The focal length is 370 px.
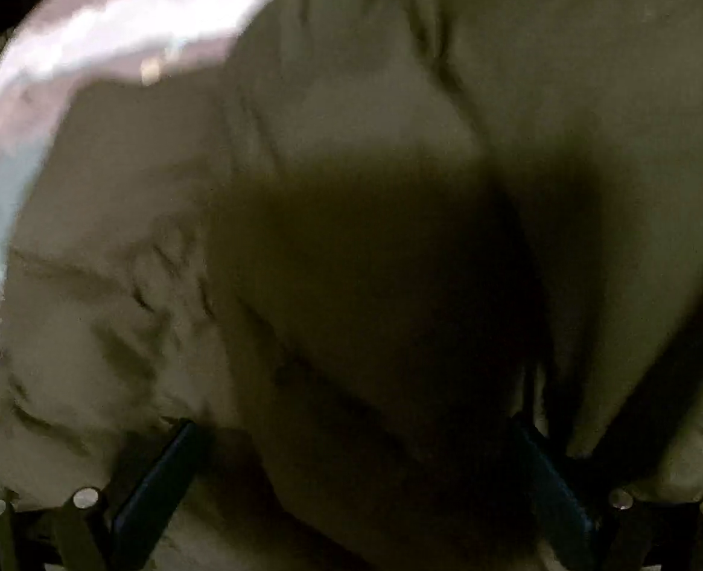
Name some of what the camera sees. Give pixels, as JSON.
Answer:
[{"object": "large olive-green padded jacket", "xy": [412, 221]}]

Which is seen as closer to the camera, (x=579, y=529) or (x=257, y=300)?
(x=579, y=529)

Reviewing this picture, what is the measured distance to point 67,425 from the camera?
12.3 cm

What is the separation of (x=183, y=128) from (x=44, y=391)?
150 mm

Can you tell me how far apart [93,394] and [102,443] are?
22 mm

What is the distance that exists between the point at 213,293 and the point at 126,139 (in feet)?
0.379

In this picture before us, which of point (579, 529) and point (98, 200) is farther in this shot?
point (98, 200)

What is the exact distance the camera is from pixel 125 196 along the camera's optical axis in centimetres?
15.6

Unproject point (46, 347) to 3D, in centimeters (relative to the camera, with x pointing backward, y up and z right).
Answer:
(-12.9, -2.6, -14.4)

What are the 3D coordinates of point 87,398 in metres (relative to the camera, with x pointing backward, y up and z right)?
(-0.127, -0.047, -0.117)

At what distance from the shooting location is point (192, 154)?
16.6 cm

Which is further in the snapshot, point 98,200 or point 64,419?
point 98,200

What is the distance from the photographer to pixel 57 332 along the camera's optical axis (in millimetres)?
132

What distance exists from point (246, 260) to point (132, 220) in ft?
0.227

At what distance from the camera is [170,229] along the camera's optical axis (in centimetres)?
15.3

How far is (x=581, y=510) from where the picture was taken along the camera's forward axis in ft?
0.194

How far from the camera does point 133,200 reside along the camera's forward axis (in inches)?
6.12

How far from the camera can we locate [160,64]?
0.767 feet
